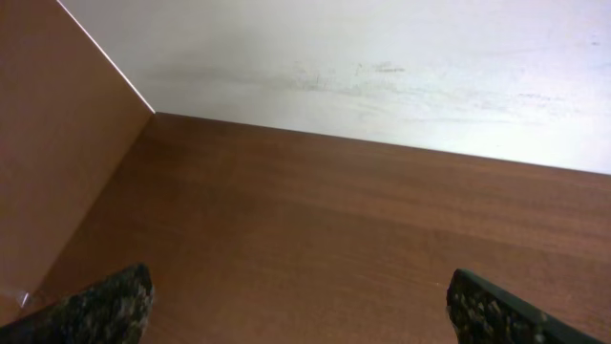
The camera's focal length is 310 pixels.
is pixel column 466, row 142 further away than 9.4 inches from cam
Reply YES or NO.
YES
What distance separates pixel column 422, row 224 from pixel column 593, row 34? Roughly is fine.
12 inches or so.
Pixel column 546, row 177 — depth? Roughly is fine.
Maybe 20 inches.
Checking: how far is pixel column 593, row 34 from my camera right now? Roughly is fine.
It's 13 inches away.
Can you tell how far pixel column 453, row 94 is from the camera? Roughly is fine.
Close to 17 inches.
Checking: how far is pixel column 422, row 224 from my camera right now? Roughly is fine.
Around 19 inches.
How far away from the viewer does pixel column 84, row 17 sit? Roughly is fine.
The depth is 20 inches.
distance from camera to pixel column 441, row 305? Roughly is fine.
Roughly 17 inches from the viewpoint.
